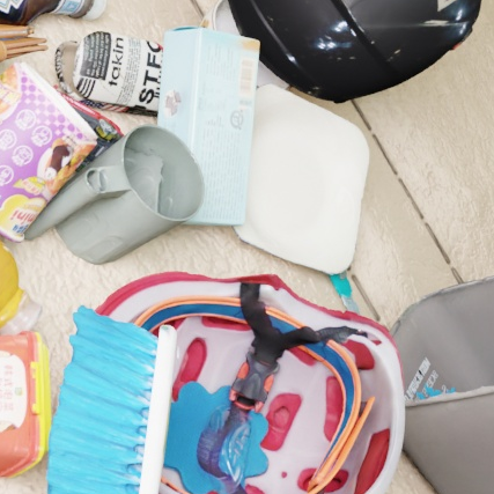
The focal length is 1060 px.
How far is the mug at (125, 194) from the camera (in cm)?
84.8
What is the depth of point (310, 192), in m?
1.022
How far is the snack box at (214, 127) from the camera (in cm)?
94.8
